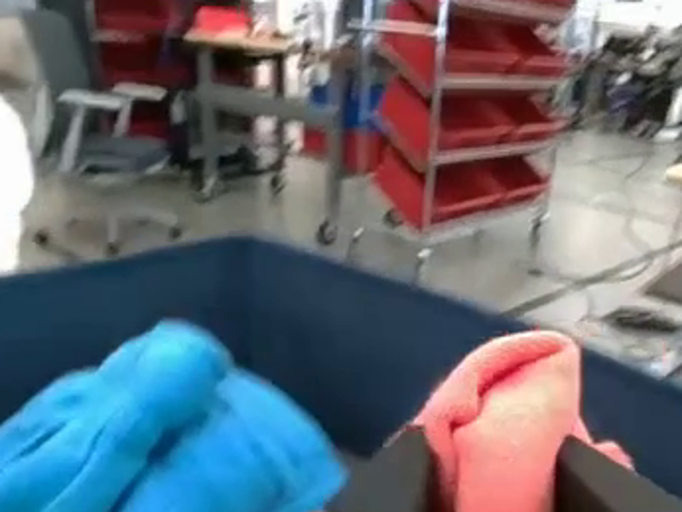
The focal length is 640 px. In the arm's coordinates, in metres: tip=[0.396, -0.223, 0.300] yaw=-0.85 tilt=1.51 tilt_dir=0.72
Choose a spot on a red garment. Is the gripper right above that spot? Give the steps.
Red garment: pixel (501, 463)
Spot straight below the gripper: (494, 457)
Error right in the picture ≈ 0.000 m
Error up in the picture ≈ -0.011 m
Picture right, in the arm's axes = (cos(yaw), sin(yaw)) = (cos(-0.85), sin(-0.85)) = (0.660, -0.751)
Picture up, in the arm's axes = (-sin(yaw), cos(yaw)) = (0.751, 0.660)
Move = error right * picture right + error up * picture up = 0.000 * (0.660, -0.751) + (-0.011) * (0.751, 0.660) = (-0.008, -0.007) m
Goal = tip + move = (0.396, -0.223) + (-0.008, -0.007) = (0.388, -0.230) m
Length of the move = sqrt((-0.008)^2 + (-0.007)^2) = 0.011 m
Lined up (within 0.02 m)? 0.011 < 0.02, so yes
